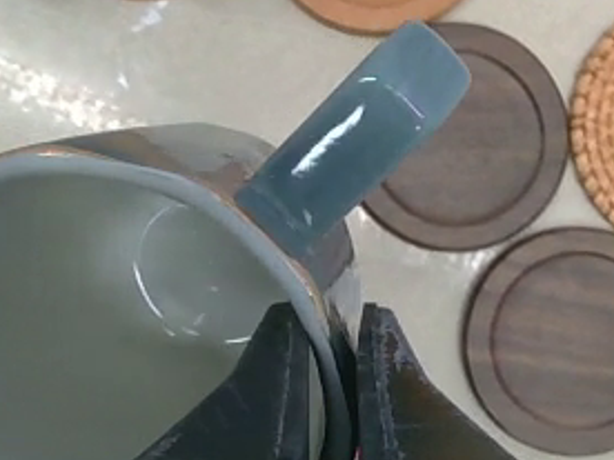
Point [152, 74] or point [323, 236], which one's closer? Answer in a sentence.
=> Point [323, 236] is in front.
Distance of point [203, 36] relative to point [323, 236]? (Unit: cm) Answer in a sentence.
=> I get 23.2 centimeters.
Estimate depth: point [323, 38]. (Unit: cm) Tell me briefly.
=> Approximately 34.8 centimeters.
